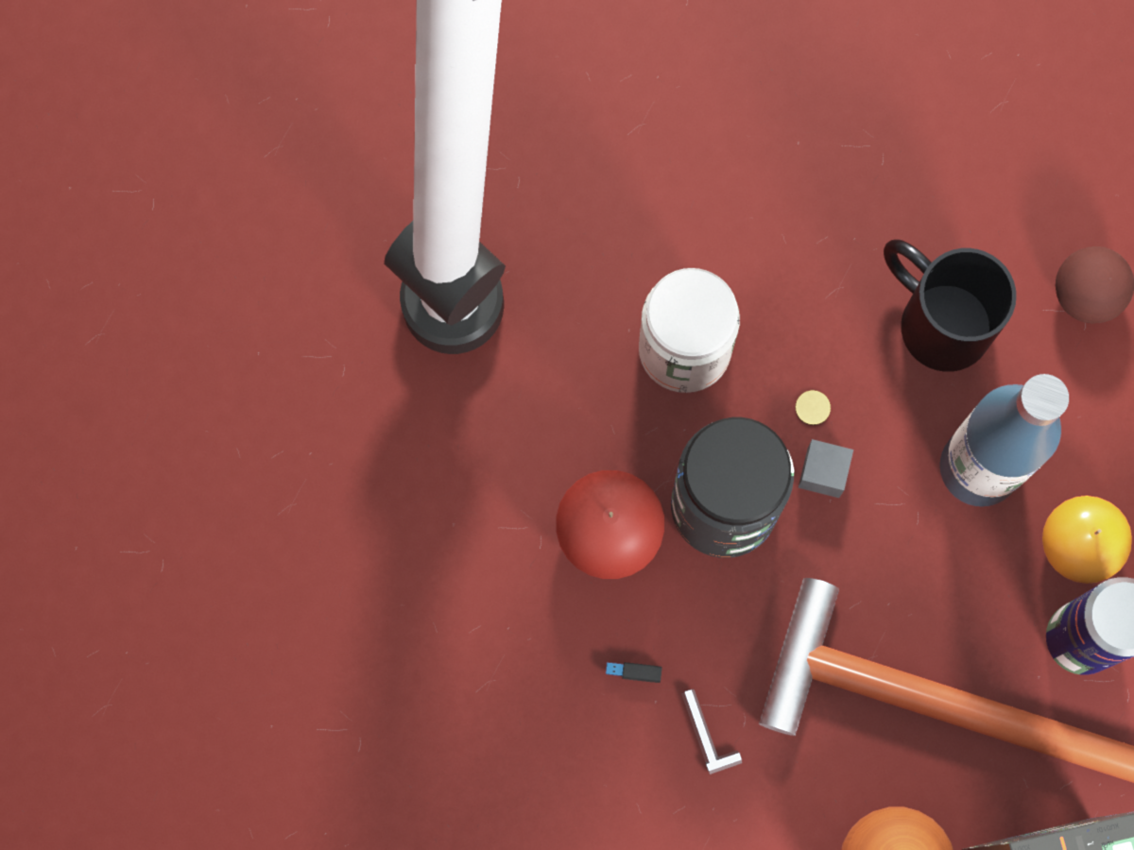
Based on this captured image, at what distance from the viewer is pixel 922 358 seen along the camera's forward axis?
162.8 cm

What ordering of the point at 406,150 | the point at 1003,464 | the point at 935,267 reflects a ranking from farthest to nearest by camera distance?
the point at 406,150, the point at 935,267, the point at 1003,464

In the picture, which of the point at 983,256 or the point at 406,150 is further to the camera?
the point at 406,150

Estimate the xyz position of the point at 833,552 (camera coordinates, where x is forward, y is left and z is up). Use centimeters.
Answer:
(161.2, -19.4, -9.4)

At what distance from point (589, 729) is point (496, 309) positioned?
31.3 cm

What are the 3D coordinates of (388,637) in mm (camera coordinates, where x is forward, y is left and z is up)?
(1600, 129, -155)

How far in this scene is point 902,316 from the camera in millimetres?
1648

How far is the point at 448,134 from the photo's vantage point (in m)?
1.28

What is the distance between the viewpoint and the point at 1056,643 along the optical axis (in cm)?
156.4

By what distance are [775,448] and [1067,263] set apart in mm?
294

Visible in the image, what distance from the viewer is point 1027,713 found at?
1.57 m

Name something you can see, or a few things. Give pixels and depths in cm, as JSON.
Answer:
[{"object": "ball", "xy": [1094, 284], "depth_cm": 159.6}, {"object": "plug", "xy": [635, 671], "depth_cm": 158.1}]

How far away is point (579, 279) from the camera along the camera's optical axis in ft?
5.43

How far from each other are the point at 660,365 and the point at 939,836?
38.1 centimetres

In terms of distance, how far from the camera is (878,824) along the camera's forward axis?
151.1 centimetres

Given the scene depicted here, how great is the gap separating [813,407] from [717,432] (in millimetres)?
170

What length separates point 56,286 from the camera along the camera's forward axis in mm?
1657

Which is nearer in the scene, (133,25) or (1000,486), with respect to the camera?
(1000,486)
